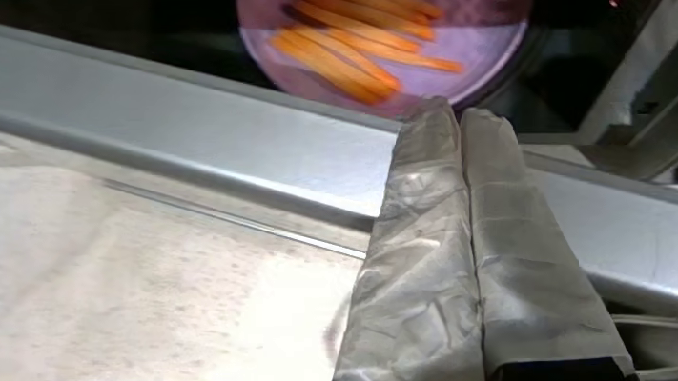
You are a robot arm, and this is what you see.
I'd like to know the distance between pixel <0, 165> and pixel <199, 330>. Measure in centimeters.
I get 21.5 cm.
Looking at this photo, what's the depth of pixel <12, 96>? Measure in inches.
I'd say 7.4 in.
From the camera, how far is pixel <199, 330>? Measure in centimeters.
About 47.3 cm from the camera.
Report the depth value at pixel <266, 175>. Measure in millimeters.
That's 170 mm.
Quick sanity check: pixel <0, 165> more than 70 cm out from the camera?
No
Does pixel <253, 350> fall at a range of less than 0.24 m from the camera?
No
